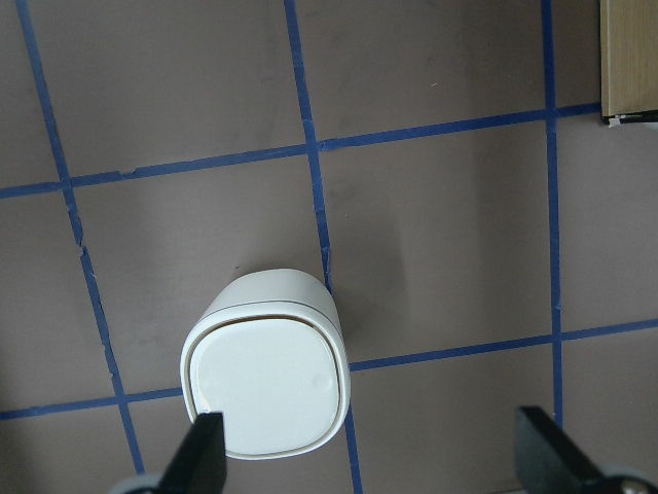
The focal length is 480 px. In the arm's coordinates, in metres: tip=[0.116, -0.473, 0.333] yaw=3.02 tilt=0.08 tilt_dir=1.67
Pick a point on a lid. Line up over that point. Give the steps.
Lid: pixel (261, 371)
Where the gripper would land: (338, 248)
Error right in the picture ~ -0.065 m
Error up in the picture ~ -0.071 m
Picture right, in the arm's axes = (cos(yaw), sin(yaw)) = (cos(3.02), sin(3.02)) = (-0.993, 0.121)
Picture up, in the arm's axes = (-sin(yaw), cos(yaw)) = (-0.121, -0.993)
Move = error right * picture right + error up * picture up = -0.065 * (-0.993, 0.121) + (-0.071) * (-0.121, -0.993) = (0.073, 0.063) m
New position = tip + move = (0.116, -0.473) + (0.073, 0.063) = (0.189, -0.410) m
Distance to move = sqrt(0.073**2 + 0.063**2) = 0.096 m
Already lined up (within 0.02 m)? 0.096 >= 0.02, so no
